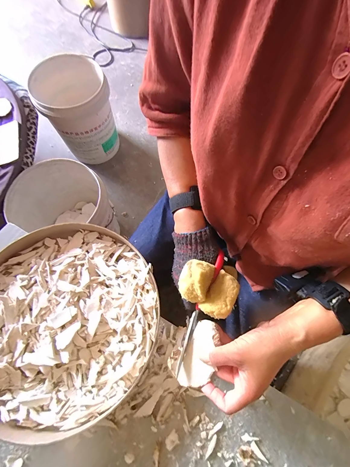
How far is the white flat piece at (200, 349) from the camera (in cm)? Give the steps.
Endpoints: (211, 321), (188, 387)
True size ~ 9.7 cm
Apparent size = sqrt((211 - 188)**2 + (387 - 321)**2) = 70 px
Focal length ~ 210 px
Distance from the camera = focal length * true size / apparent size = 210 * 9.7 / 70 = 29.1 cm
